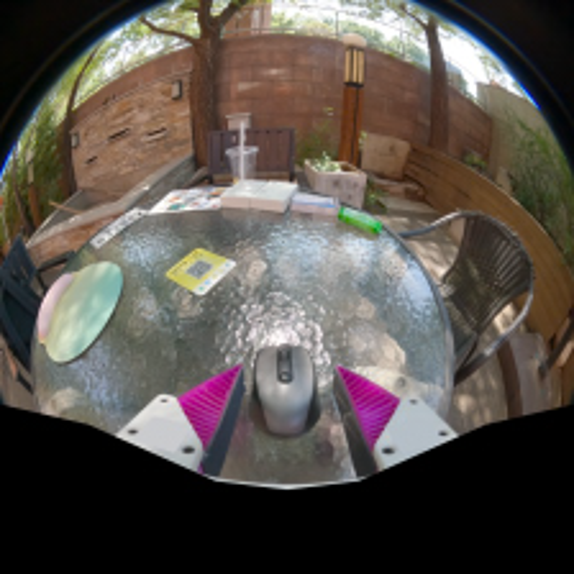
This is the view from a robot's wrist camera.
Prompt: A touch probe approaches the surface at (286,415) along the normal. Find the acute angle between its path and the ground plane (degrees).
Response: 53

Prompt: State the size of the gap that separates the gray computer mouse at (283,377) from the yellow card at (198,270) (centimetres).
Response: 13.8

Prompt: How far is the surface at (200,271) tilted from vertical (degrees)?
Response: 88

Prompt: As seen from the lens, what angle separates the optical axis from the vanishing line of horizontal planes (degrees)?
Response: 45

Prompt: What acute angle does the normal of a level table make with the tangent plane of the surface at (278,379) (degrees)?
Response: 77

